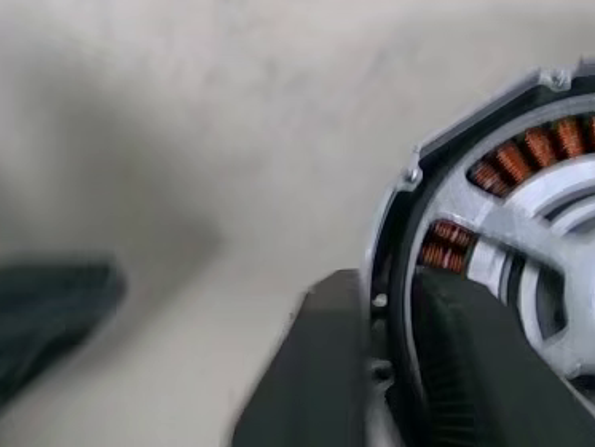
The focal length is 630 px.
### Check whether the distance from the camera to the motor housing at pixel (531, 147) exceeds 250 mm.
No.

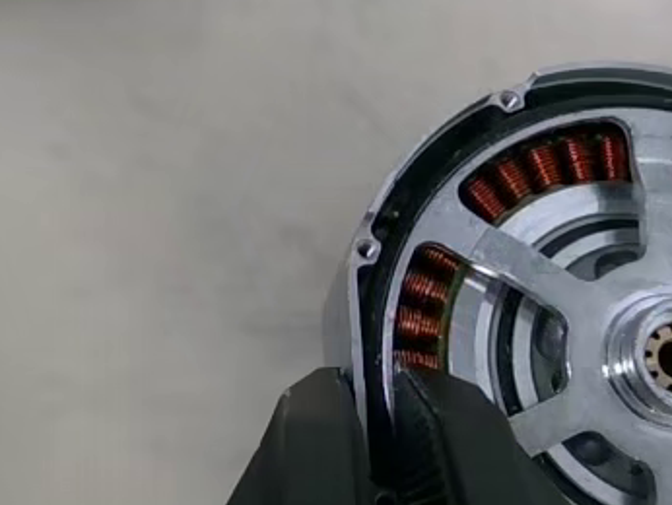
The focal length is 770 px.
### Check whether the distance from the camera to the motor housing at pixel (550, 162) exceeds 70 mm.
Yes.

